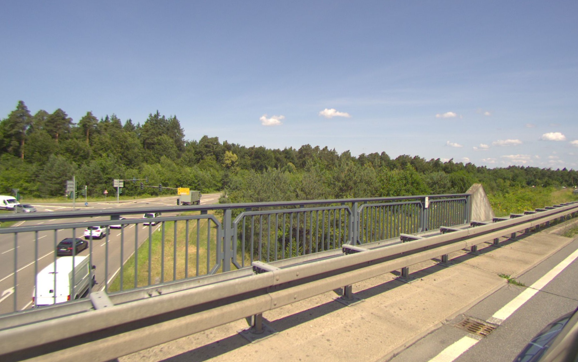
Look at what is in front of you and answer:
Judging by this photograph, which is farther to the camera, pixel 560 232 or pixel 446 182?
pixel 446 182

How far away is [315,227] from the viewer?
13.3 m

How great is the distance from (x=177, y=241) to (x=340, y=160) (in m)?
23.9

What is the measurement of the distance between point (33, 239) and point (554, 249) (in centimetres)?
4619

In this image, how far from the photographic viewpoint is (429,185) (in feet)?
191

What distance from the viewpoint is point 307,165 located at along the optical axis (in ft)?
145

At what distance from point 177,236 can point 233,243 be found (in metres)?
10.9

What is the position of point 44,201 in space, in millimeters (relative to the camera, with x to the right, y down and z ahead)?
(-57278, 4687, 75154)

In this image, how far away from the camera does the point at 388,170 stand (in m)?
45.6

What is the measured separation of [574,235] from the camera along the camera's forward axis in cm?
927

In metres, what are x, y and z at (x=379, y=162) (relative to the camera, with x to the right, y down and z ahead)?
(15.24, -3.02, 56.77)

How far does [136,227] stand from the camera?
48896mm

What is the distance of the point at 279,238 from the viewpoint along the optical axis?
41.2 metres

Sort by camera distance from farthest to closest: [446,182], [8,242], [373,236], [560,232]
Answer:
[446,182] > [8,242] > [373,236] > [560,232]

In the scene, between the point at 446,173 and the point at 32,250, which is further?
the point at 446,173

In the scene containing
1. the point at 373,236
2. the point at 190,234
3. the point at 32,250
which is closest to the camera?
the point at 373,236

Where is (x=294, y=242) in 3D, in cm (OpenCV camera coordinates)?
(61, 621, 3483)

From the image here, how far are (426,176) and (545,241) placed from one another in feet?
204

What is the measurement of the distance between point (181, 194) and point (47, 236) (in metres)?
36.5

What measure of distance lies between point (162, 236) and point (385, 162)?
121ft

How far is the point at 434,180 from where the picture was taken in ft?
206

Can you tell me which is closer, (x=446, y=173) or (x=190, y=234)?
(x=190, y=234)

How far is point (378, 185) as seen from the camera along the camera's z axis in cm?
4442
